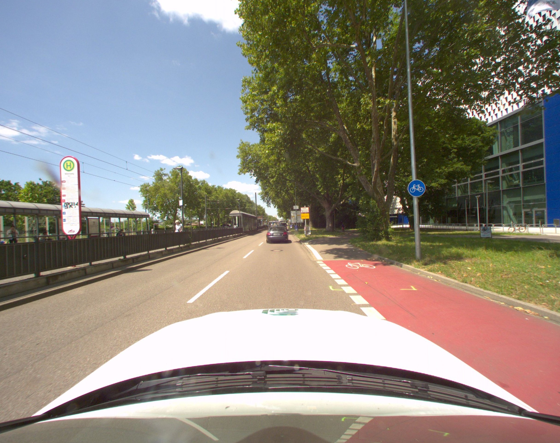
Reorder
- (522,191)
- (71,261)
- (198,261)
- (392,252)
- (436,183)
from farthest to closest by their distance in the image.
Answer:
(522,191) → (436,183) → (392,252) → (198,261) → (71,261)

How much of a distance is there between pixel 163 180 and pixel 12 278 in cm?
6288

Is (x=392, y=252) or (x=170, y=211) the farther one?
(x=170, y=211)

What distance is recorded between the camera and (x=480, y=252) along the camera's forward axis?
8450mm

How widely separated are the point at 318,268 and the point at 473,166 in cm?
3233

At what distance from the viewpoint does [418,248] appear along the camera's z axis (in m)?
10.0

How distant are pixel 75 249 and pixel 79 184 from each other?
72.9 inches

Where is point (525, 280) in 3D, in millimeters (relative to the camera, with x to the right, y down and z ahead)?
(5164, 1221, 4785)

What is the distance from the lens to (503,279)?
5.01m

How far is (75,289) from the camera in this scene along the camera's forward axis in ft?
17.6

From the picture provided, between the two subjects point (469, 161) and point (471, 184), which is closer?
point (469, 161)

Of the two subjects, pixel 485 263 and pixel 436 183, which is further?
pixel 436 183

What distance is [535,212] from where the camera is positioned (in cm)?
2798

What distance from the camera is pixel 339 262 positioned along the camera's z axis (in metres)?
8.92

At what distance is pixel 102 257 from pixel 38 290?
228cm

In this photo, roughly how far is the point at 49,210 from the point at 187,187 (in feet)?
154

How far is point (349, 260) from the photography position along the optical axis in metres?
9.51

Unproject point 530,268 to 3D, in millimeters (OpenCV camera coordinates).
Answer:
(6122, 1146, 5576)

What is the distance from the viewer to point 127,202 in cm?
5015

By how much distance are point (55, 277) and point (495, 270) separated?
35.3ft

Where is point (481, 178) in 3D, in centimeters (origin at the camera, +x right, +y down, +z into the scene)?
(3131, -661, 3547)

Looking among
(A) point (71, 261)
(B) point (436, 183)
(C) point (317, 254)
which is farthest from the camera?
(B) point (436, 183)

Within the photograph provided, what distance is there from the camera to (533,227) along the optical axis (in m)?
27.3
